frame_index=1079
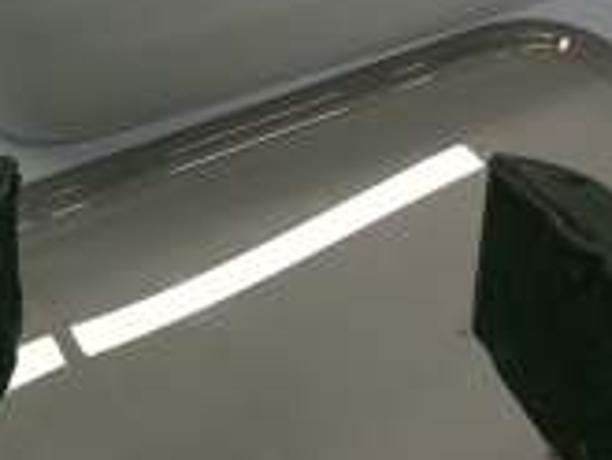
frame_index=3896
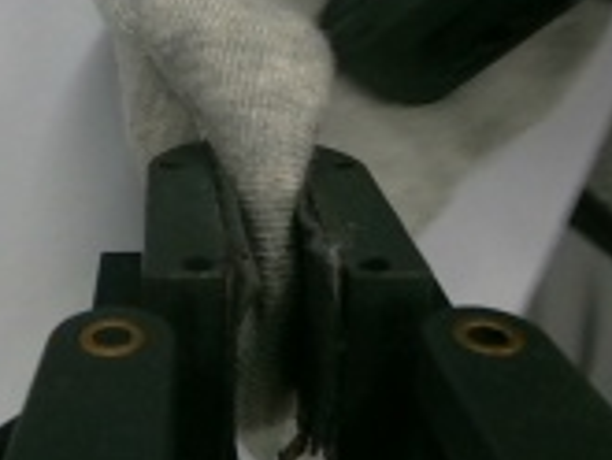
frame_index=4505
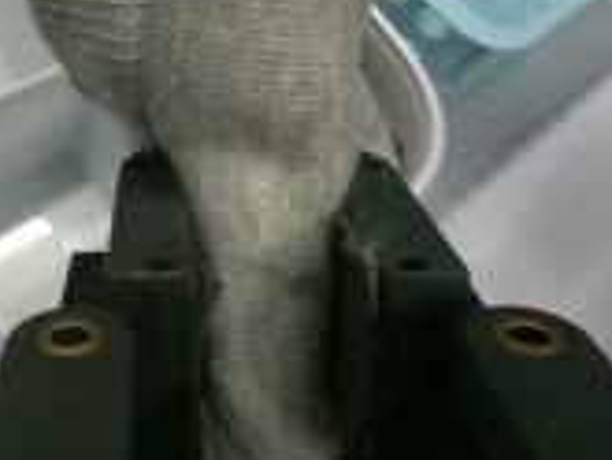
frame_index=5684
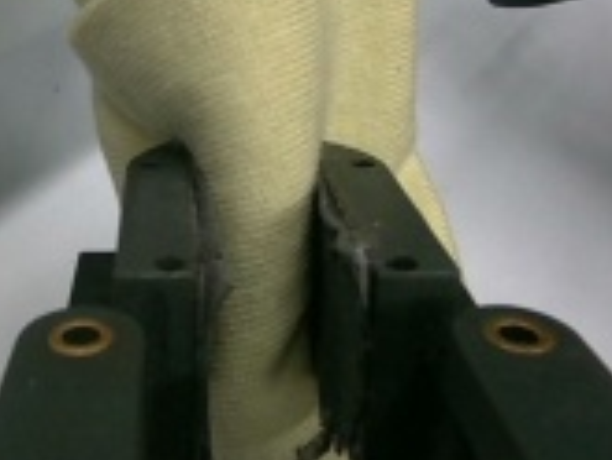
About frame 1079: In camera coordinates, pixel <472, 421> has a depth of 0.175 m.
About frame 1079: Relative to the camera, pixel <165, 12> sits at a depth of 0.151 m.
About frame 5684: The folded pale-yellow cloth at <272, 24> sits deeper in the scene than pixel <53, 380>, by 0.022 m.
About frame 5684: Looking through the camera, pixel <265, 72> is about 0.082 m away.
